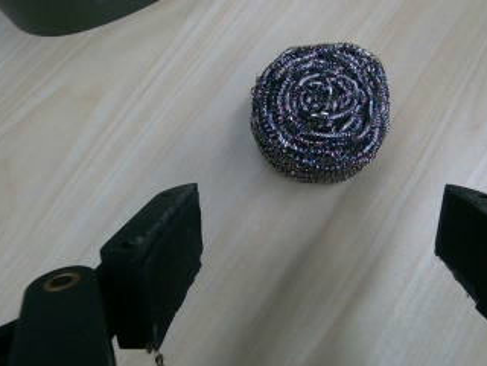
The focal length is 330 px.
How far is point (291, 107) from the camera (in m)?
0.127
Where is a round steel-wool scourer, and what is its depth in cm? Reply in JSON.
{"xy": [320, 90], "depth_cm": 12.7}
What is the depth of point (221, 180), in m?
0.159
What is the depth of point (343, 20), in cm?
18.2
